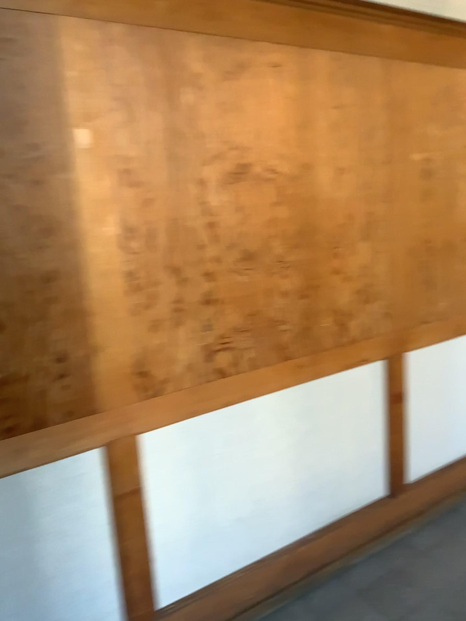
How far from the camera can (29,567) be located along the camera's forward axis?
1528mm

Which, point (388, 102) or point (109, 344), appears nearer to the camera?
point (109, 344)

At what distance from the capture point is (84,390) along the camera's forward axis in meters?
1.52

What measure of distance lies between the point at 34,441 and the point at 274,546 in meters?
1.10

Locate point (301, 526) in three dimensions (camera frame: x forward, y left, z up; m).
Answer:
(2.12, -0.28, -0.92)

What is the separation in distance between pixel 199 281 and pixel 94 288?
1.15ft

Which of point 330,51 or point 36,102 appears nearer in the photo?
point 36,102

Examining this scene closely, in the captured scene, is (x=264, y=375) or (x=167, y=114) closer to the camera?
(x=167, y=114)

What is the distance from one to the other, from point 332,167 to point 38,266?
44.6 inches

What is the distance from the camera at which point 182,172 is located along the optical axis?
1613 mm

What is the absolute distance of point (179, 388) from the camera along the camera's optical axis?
171cm

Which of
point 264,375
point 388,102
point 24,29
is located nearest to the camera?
point 24,29

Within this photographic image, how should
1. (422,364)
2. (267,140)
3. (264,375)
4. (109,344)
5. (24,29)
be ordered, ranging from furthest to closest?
(422,364) > (264,375) > (267,140) > (109,344) > (24,29)

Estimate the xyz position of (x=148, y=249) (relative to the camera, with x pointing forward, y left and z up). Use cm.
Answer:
(158, 26, 16)

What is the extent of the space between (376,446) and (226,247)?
1.22 metres

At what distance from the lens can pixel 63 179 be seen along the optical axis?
4.64ft

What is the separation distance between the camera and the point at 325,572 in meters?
2.17

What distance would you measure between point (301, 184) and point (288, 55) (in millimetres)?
435

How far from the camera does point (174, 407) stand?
1709mm

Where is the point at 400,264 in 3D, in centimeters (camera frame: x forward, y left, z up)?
(223, -73, 17)

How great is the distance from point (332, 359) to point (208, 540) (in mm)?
829

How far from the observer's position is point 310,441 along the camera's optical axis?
6.90 feet

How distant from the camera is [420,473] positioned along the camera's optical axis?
99.8 inches
